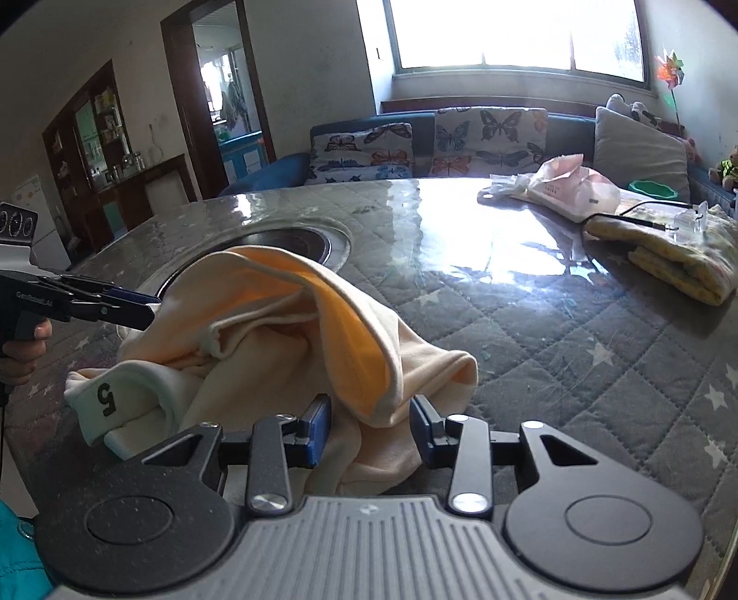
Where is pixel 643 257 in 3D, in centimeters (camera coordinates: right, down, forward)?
(27.0, -6.2, 25.5)

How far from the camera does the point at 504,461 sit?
82mm

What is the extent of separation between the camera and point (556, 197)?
1.218 feet

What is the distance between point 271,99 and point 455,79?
1309 millimetres

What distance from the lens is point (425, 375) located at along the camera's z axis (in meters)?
0.169

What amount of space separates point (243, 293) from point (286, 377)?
2.30 inches

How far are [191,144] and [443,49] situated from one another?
7.094ft

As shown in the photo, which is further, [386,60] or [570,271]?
[386,60]

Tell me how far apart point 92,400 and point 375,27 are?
2545 mm

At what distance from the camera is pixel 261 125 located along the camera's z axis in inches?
81.05

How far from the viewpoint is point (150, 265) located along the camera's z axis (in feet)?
1.551

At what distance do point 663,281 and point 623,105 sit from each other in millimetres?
1874

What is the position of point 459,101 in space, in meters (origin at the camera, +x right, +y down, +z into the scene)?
(0.591, -1.432, 1.865)

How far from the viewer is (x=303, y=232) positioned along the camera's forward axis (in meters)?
0.449

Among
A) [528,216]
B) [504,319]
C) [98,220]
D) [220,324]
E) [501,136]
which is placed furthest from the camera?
[98,220]

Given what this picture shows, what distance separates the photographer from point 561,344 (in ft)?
0.684

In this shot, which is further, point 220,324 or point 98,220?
point 98,220

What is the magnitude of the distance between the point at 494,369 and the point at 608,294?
0.142 meters

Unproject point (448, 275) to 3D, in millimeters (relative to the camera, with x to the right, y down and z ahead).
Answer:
(70, -40, 299)

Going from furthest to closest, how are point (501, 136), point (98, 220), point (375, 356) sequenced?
point (98, 220), point (501, 136), point (375, 356)

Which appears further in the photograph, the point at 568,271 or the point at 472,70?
the point at 472,70

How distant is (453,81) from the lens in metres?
1.993

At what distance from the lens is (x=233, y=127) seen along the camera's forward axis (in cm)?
351.2
